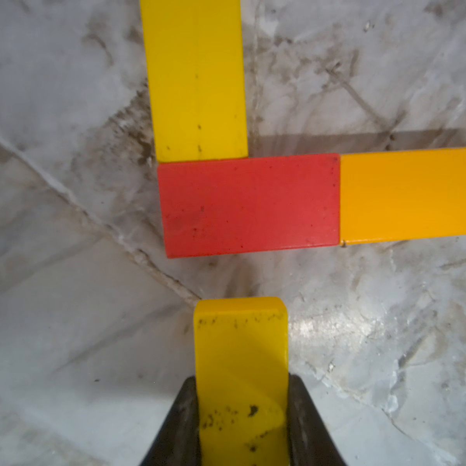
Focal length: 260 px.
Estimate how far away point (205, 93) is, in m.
0.082
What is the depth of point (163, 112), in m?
0.082
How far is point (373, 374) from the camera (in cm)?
11.9
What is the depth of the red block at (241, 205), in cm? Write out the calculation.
True span: about 6.0 cm
Edges: (161, 211), (339, 199)
Span in the image = sqrt((339 - 161)^2 + (211 - 199)^2) = 178 px
Depth = focal length * true span / span in the image = 260 * 6.0 / 178 = 8.8 cm
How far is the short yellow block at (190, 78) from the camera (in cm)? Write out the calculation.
True span: about 2.9 cm
Edges: (148, 81), (243, 76)
Span in the image = sqrt((243 - 148)^2 + (81 - 76)^2) = 95 px
Depth = focal length * true span / span in the image = 260 * 2.9 / 95 = 7.9 cm
